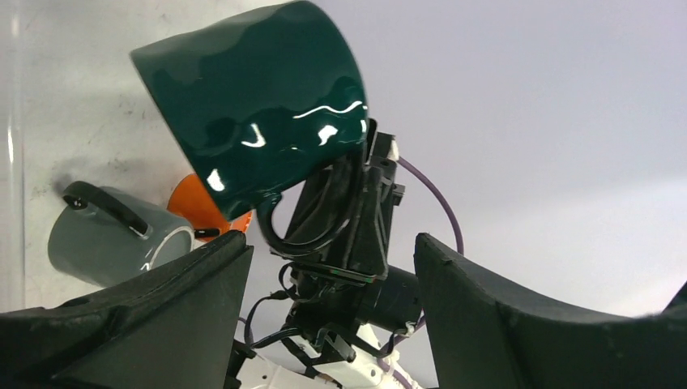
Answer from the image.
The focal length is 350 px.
Question: Estimate the distance from the camera to pixel (236, 85). Measure in centimetres.
Answer: 12.4 cm

Question: Is pixel (172, 87) or pixel (595, 27) the nearer one?
Answer: Pixel (172, 87)

Question: Do you think the glossy dark green ceramic mug at (251, 105) or pixel (484, 281) is closer to the camera?
Answer: Pixel (484, 281)

Question: Tell which is farther away: pixel (580, 51) or pixel (258, 327).
Answer: Pixel (258, 327)

Question: How far does the camera sit from pixel (561, 333)? Measure in centimetres.
Answer: 4.8 cm

